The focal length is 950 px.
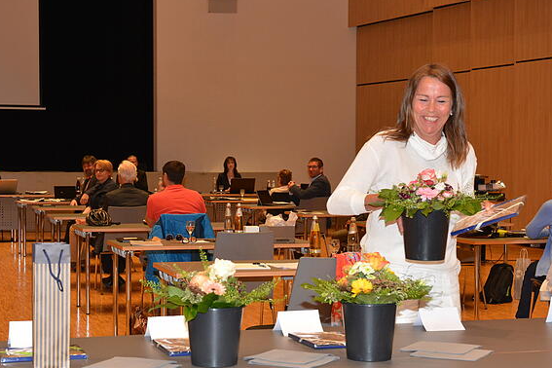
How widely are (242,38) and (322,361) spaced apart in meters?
15.8

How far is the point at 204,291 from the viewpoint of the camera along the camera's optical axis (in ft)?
7.89

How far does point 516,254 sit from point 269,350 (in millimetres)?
11097

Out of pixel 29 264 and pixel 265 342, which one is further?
pixel 29 264

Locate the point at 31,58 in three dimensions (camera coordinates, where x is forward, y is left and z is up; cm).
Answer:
(1679, 432, 221)

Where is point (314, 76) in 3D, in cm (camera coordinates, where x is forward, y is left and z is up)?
(1846, -76, 209)

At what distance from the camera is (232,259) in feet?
19.8

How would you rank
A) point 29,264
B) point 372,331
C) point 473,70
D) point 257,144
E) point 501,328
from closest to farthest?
1. point 372,331
2. point 501,328
3. point 29,264
4. point 473,70
5. point 257,144

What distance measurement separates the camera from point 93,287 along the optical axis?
388 inches

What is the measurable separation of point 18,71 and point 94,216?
30.8 ft

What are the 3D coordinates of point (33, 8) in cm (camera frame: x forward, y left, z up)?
(1655, 422, 306)

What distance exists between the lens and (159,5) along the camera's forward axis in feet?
57.3

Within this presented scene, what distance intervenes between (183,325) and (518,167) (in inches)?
449

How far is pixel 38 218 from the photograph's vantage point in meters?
12.7

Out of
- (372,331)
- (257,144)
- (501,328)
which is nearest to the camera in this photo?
(372,331)

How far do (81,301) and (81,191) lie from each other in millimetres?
3267

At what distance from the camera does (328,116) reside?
18544 millimetres

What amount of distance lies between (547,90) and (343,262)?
1026 cm

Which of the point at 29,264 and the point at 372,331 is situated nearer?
the point at 372,331

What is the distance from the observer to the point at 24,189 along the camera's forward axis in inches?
639

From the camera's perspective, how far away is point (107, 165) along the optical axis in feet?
34.0

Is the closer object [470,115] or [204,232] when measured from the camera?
[204,232]

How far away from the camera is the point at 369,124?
18218mm
